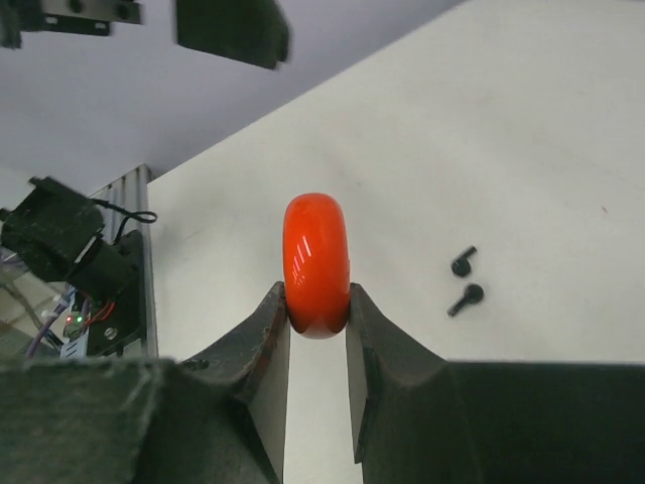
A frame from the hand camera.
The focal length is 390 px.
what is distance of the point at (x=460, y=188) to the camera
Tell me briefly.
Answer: 39.0 cm from the camera.
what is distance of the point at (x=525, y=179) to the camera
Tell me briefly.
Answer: 36.6 cm from the camera.
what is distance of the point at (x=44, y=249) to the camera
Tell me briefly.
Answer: 38.6 cm from the camera.
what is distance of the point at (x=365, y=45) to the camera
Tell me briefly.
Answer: 74.0 cm from the camera.
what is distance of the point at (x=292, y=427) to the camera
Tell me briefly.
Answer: 29.2 cm from the camera.
